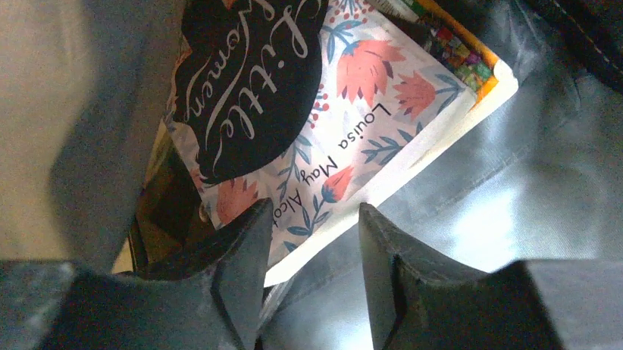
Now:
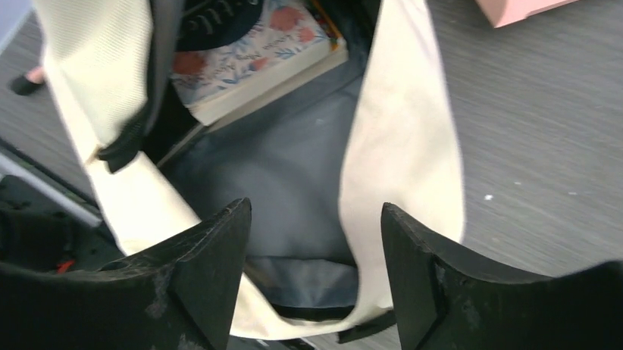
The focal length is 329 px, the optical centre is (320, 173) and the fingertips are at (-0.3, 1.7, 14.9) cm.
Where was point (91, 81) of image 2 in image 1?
out of view
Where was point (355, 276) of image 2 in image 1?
out of view
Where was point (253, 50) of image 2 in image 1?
[323, 155]
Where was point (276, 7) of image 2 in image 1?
[343, 48]
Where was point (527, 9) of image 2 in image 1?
out of view
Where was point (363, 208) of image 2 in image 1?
out of view
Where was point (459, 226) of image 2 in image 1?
out of view
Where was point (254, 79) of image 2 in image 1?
[335, 221]
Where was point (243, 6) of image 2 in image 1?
[289, 67]
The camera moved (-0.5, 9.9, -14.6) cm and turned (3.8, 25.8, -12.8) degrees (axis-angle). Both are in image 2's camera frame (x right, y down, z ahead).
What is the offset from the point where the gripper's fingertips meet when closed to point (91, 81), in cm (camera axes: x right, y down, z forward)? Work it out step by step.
In image 1: out of view, so can't triangulate
Depth by eye ~ 15.9 cm
Right of the camera = (x - centre x) * depth / focal length = (91 - 320) * 15.9 / 329 = -11.1 cm
Down from the camera = (y - centre y) * depth / focal length = (81 - 173) * 15.9 / 329 = -4.4 cm
From the fingertips = (right, down, depth) - fingertips = (-11.1, -4.4, 15.9) - (-0.3, 1.7, 14.9) = (-10.8, -6.1, 1.0) cm
Is that point where the fingertips would close? no
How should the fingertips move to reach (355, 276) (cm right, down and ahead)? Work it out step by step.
In image 1: out of view, so can't triangulate
Depth by eye ~ 25.0 cm
Right of the camera = (x - centre x) * depth / focal length = (355 - 320) * 25.0 / 329 = 2.7 cm
Down from the camera = (y - centre y) * depth / focal length = (276 - 173) * 25.0 / 329 = 7.8 cm
From the fingertips = (right, down, depth) - fingertips = (2.7, 7.8, 25.0) - (-0.3, 1.7, 14.9) = (3.0, 6.1, 10.1) cm
Is that point where the fingertips would close? no
